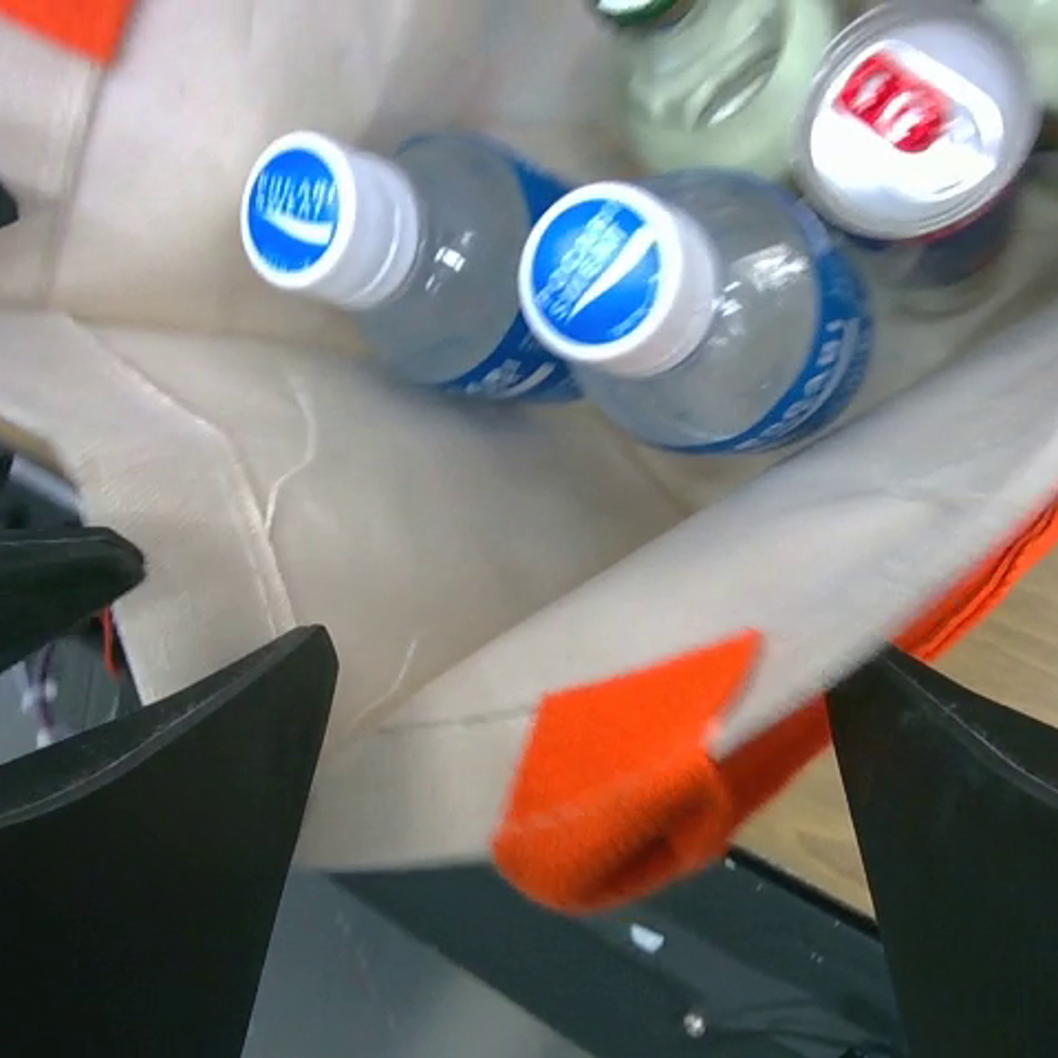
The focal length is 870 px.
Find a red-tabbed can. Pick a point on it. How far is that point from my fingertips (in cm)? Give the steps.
Where the fingertips would meet: pixel (572, 648), depth ~ 14.9 cm
Red-tabbed can: pixel (918, 131), depth ~ 19.0 cm
Forward = object depth - fingertip depth = 19.0 - 14.9 = 4.1 cm
Right of the fingertips ~ 7.5 cm
Down from the fingertips ~ -10.9 cm
Distance = sqrt(forward**2 + right**2 + down**2) = sqrt(4.1**2 + 7.5**2 + (-10.9)**2) = 13.9 cm
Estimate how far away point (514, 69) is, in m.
0.244
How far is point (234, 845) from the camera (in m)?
0.111
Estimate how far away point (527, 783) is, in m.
0.130
